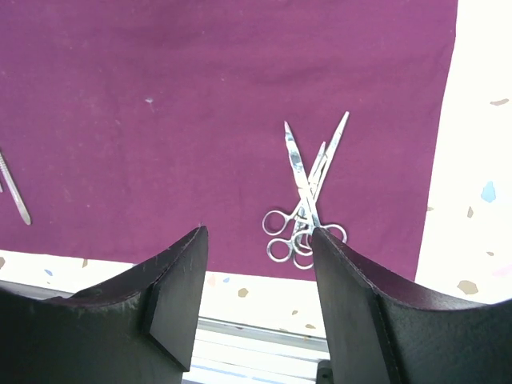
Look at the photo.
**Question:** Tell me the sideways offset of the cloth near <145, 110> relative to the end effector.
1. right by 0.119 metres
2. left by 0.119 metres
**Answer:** 2.

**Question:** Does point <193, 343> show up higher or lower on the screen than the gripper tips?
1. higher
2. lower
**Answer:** 2.

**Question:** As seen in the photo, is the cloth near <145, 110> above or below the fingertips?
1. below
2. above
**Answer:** 2.

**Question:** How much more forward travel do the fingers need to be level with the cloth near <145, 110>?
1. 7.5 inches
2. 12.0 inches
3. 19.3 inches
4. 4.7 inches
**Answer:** 1.

